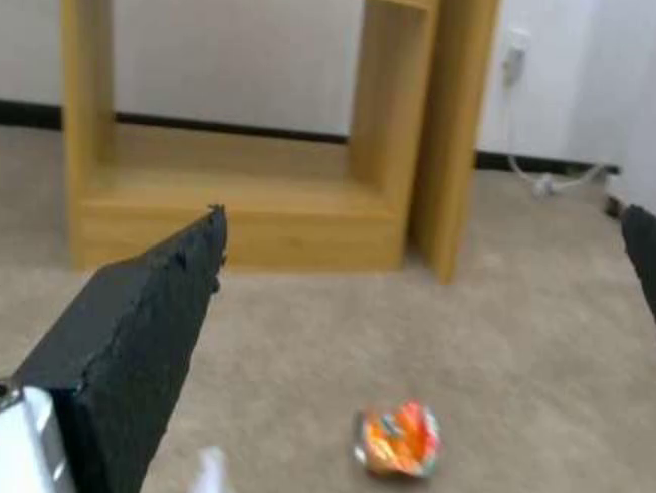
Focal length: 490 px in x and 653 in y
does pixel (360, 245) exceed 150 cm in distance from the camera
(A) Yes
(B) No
B
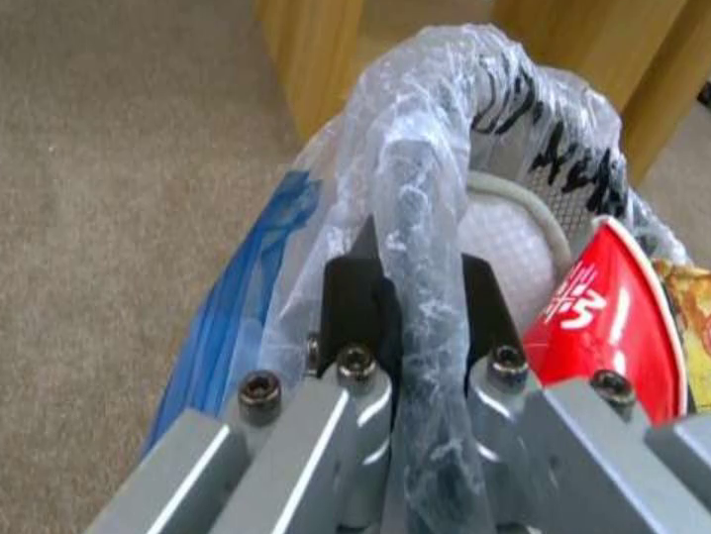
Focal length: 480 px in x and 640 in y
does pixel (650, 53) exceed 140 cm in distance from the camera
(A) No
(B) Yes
A
